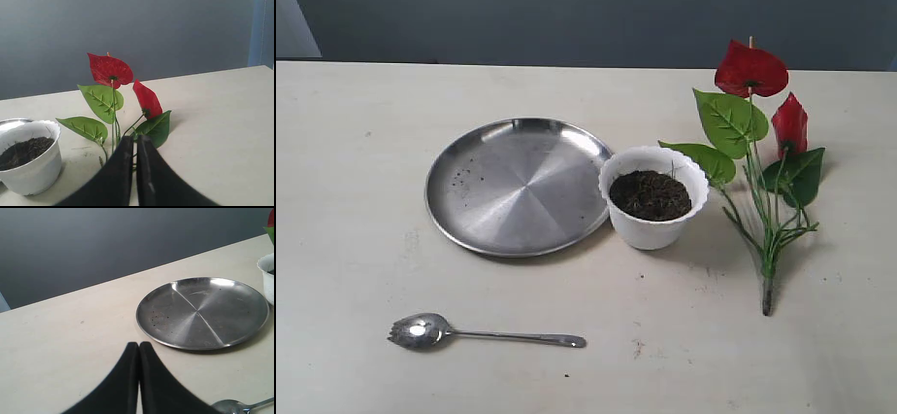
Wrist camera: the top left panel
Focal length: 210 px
Give the sideways, vertical and forward/back distances from the fingertips to the pot at (x=30, y=165).
(a) left 15.0 centimeters, up 13.2 centimeters, forward 15.3 centimeters
(b) left 15.0 centimeters, down 13.2 centimeters, forward 15.3 centimeters
(c) right 15.0 centimeters, up 13.2 centimeters, forward 15.3 centimeters
(d) right 15.0 centimeters, down 13.2 centimeters, forward 15.3 centimeters
(b)
Robot self-check: advance 60 centimeters in gripper direction; still short of the flower at (x=112, y=71)?
(a) Yes
(b) No
(b)
side-to-side offset of the flower at (x=112, y=71) from fingertips
(a) left 4.6 centimeters
(b) right 4.6 centimeters
(a)
